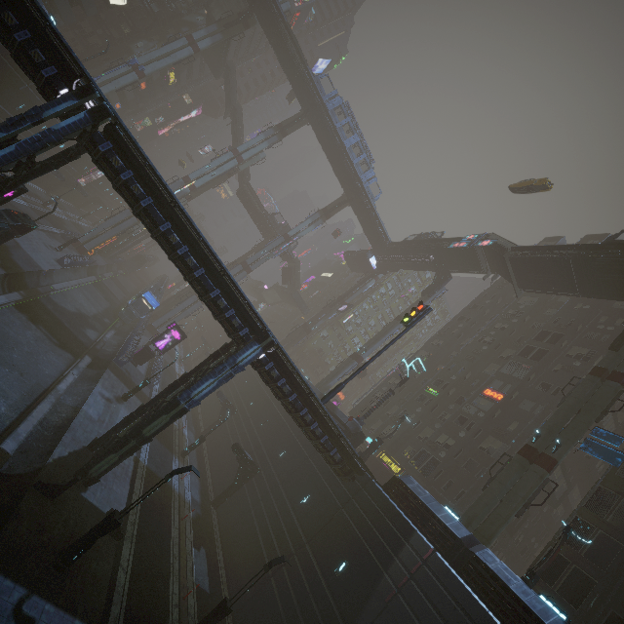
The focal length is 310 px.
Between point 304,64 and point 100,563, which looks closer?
point 100,563

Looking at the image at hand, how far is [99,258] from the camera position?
5391 centimetres

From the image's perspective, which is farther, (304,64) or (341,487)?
(304,64)

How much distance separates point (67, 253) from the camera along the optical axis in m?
39.8

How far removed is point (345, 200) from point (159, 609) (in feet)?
184

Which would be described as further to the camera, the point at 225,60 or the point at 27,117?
the point at 225,60

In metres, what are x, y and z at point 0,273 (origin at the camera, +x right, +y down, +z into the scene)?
(-22.34, -2.76, 22.38)

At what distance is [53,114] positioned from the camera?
1312 centimetres

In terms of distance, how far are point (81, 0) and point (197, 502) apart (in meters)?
59.6

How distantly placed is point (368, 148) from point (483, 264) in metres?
28.8

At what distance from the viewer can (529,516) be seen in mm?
33094

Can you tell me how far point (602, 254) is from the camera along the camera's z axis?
2642 centimetres

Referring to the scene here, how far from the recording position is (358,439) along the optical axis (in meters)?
28.0

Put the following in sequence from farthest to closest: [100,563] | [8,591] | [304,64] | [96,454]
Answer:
[304,64] → [96,454] → [100,563] → [8,591]

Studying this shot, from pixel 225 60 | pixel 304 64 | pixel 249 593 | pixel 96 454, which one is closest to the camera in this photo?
pixel 96 454

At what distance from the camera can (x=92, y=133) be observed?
582 inches

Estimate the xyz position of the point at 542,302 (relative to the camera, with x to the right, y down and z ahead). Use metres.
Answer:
(31.39, -1.26, 42.47)

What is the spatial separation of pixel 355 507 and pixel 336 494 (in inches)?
73.7

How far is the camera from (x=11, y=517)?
11.6 metres

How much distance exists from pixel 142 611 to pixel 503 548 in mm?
34241

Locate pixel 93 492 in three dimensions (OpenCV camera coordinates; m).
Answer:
(-11.25, 9.29, 16.03)

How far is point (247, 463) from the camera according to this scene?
91.4ft

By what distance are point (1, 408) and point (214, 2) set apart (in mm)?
64079
